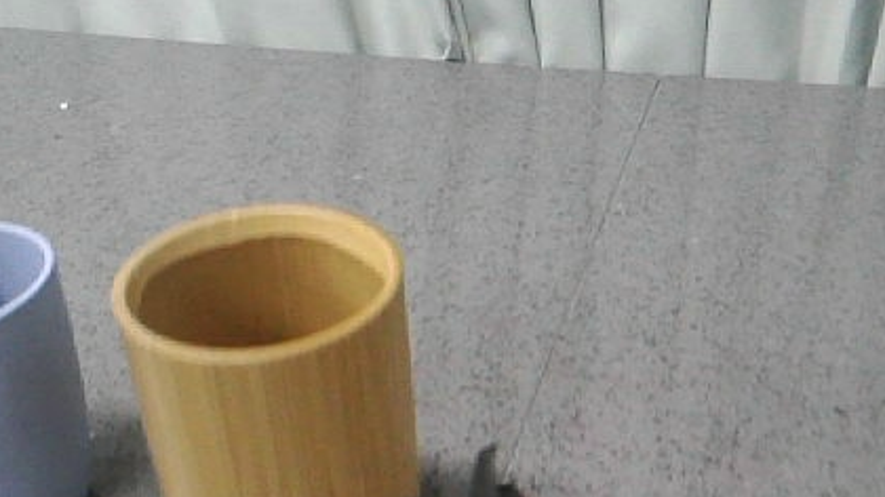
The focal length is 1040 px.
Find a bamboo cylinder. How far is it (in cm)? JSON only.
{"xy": [262, 314], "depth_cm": 33.8}
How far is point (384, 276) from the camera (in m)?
0.297
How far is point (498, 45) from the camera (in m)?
0.774
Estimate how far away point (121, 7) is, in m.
0.863
